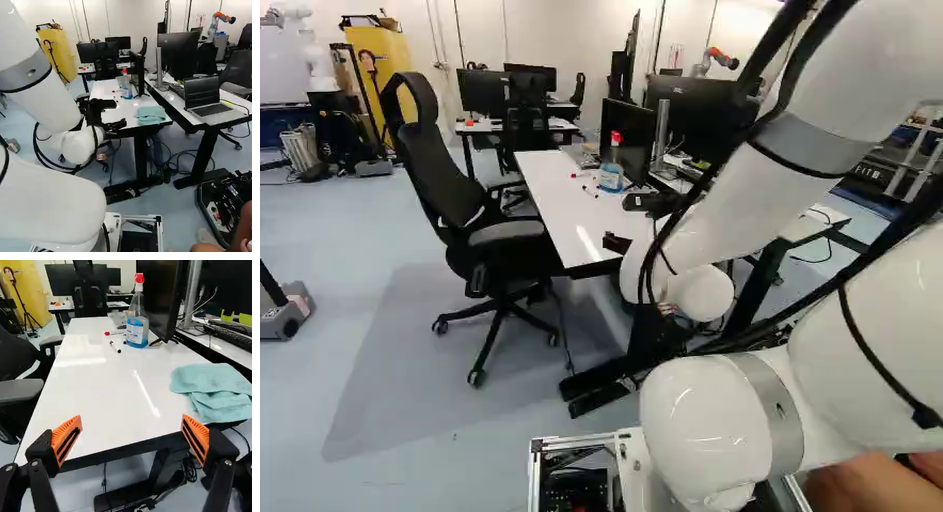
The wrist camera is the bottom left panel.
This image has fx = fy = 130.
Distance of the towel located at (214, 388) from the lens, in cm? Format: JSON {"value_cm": 31.4}
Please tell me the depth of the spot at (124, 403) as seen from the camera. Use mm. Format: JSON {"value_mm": 317}
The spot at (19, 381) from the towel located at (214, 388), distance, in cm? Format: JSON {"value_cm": 56.5}
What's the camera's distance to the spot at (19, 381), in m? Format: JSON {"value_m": 0.395}
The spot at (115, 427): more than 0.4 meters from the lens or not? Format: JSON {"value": false}
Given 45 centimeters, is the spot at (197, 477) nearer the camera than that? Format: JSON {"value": false}
